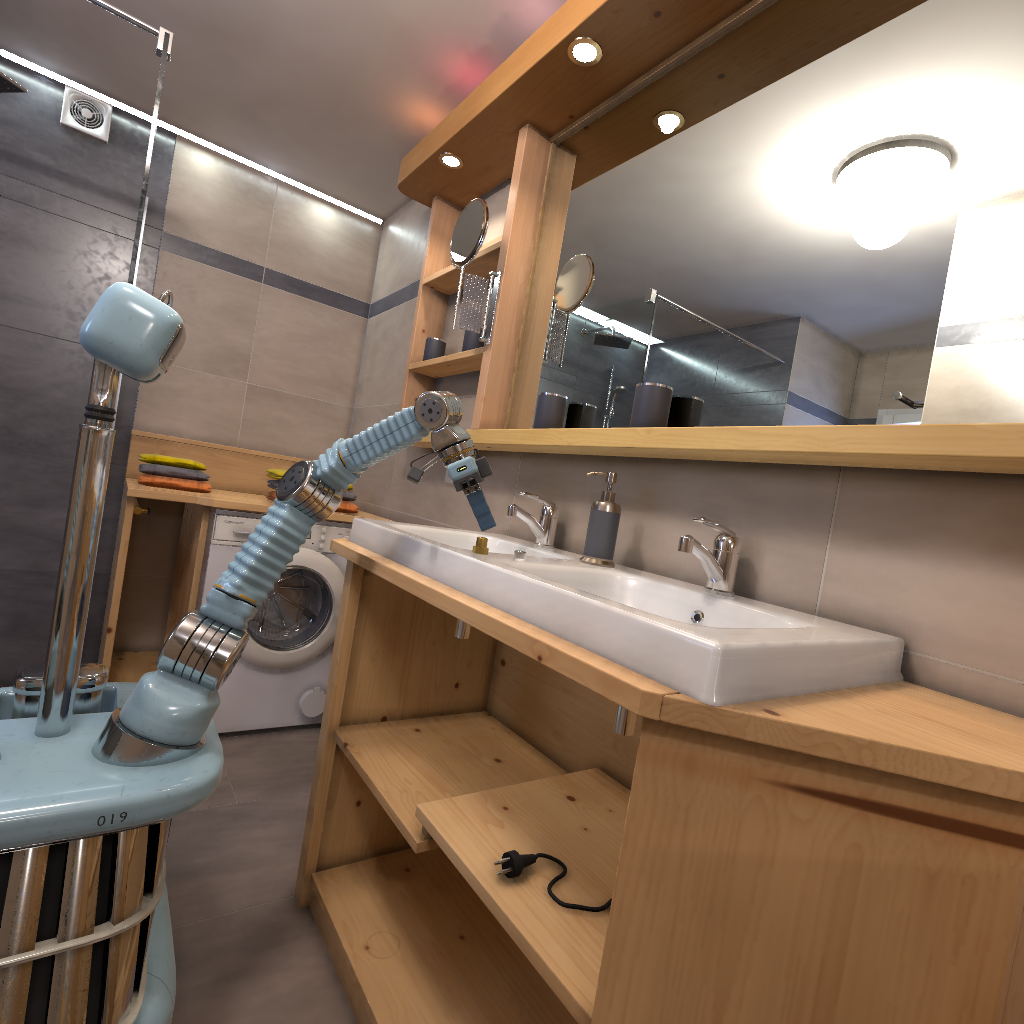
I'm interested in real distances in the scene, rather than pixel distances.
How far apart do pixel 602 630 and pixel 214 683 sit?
71.2cm

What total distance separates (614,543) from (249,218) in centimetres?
238.1

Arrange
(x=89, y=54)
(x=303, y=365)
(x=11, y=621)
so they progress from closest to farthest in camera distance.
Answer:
(x=89, y=54), (x=11, y=621), (x=303, y=365)

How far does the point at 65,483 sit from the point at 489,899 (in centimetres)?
239.0

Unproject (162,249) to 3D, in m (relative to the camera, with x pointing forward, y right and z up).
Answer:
(2.362, -1.467, 1.102)

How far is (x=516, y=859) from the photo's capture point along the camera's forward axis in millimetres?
837

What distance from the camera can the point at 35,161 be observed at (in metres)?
2.11

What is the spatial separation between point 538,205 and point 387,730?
152.1cm

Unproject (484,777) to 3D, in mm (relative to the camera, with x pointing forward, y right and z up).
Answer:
(1238, -61, -584)

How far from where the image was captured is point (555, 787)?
1134 millimetres

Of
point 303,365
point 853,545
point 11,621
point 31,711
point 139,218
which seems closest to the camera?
point 853,545

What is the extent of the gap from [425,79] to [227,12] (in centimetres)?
59.3

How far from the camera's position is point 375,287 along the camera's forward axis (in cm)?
286.1

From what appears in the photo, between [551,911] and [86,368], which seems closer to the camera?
[551,911]

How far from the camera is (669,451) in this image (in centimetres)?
110.0

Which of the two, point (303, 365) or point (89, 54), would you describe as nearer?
point (89, 54)

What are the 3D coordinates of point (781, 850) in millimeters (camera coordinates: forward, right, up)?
(572, 274, -344)

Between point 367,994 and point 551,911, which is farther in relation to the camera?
point 367,994

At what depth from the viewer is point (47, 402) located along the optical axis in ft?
7.24

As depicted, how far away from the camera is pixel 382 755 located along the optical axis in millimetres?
1261

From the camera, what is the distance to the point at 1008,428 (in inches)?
26.06

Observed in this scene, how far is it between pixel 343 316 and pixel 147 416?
3.292 feet

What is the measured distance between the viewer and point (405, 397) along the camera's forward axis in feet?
6.94
